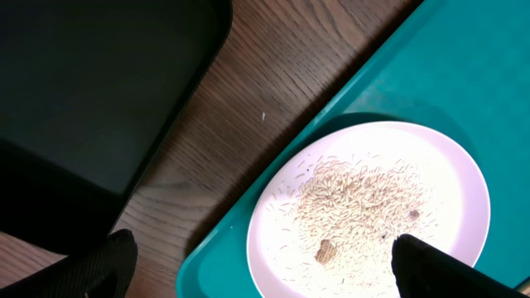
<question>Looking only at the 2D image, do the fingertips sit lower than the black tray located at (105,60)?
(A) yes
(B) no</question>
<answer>(A)</answer>
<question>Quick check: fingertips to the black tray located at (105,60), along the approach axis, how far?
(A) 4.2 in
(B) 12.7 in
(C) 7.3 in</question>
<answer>(A)</answer>
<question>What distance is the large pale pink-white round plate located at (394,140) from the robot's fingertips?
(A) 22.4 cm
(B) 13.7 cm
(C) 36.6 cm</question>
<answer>(B)</answer>
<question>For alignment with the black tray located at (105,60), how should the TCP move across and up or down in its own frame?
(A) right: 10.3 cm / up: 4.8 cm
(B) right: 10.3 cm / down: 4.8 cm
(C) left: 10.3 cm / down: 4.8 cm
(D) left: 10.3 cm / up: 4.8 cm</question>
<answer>(D)</answer>
